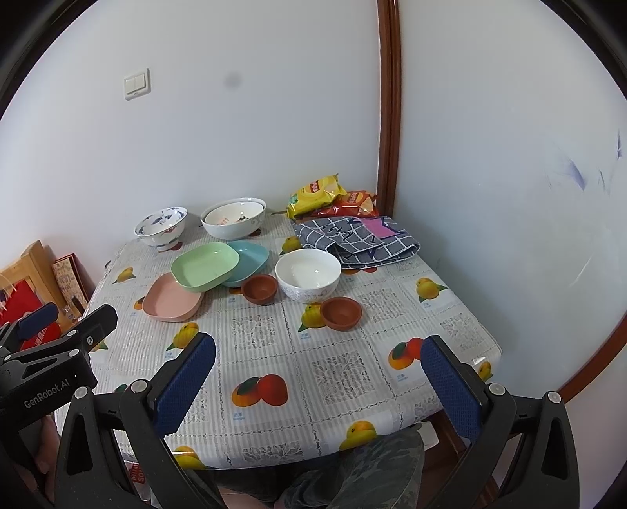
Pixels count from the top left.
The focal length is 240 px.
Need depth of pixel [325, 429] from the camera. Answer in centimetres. ~26.6 cm
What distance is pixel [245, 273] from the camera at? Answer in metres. ~0.508 m
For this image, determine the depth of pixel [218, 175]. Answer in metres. ~0.679 m
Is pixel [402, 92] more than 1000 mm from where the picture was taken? no
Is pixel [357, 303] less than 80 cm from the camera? yes
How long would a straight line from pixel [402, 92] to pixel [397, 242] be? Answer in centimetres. ~52.7 cm
